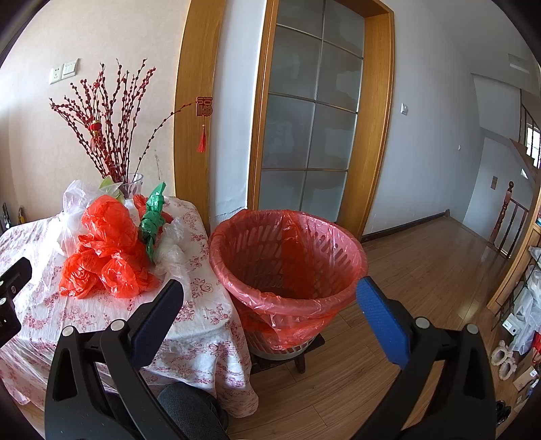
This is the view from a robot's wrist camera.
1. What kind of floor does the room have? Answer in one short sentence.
The room has a brown wood-look plank floor.
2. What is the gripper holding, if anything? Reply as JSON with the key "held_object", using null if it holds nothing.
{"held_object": null}
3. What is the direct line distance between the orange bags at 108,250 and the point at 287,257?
39.7 cm
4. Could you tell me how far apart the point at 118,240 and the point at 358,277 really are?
36.4 cm
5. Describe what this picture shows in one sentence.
Two dark gripper fingers reach into a room with a large red tub, a table covered in a floral cloth with plastic bags and a vase of red-budded branches on it, and a wood-framed doorway behind.
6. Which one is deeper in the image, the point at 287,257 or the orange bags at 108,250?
the point at 287,257
